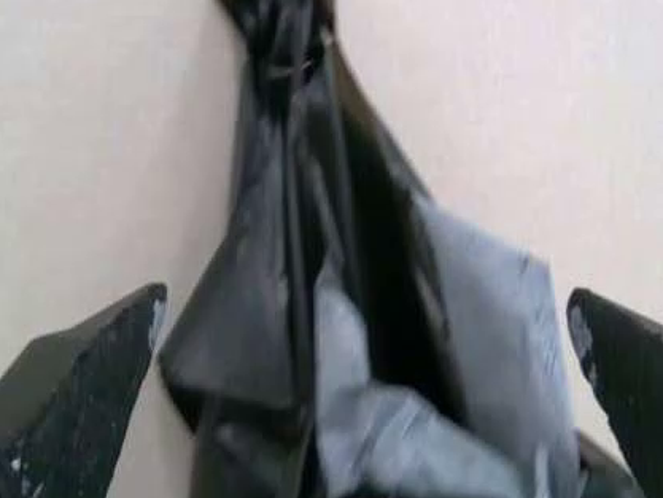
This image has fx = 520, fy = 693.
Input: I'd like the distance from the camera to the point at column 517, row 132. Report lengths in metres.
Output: About 0.420 metres
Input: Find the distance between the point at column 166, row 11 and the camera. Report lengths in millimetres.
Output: About 258 millimetres
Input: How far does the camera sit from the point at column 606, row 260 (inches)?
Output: About 20.5 inches
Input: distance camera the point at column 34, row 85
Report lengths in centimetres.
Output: About 23.3 centimetres
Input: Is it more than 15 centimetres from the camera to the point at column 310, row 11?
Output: Yes
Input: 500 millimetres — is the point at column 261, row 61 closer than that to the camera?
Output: Yes
